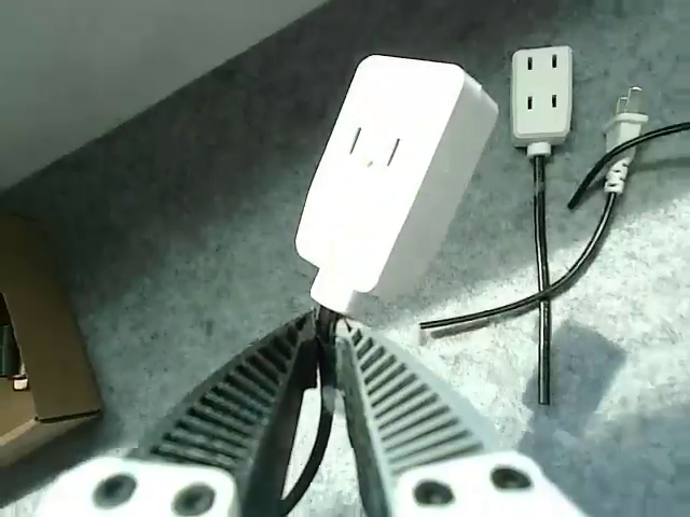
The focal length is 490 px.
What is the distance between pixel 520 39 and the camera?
282 mm

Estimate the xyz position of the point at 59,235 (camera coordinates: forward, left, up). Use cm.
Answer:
(34.7, 20.2, 1.6)

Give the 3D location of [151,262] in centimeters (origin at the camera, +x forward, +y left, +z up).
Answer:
(32.3, 12.7, -0.3)

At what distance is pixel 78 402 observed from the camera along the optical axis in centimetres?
29.7

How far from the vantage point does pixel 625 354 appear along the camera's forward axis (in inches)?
9.41

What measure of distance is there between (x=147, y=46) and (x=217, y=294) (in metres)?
0.156

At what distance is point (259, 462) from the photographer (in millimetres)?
83

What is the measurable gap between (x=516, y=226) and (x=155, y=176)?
0.236 m

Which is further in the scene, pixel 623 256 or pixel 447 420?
pixel 623 256

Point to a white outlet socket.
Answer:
[394, 178]

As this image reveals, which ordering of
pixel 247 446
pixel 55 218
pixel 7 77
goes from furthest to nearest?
pixel 55 218 → pixel 7 77 → pixel 247 446

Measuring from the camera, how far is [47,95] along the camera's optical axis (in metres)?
0.300

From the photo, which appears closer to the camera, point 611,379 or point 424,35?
point 611,379

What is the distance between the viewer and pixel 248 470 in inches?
3.13

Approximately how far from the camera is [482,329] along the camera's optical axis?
25.9 cm

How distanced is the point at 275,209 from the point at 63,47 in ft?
0.486

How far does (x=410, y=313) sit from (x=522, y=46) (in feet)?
0.544

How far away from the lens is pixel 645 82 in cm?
25.9
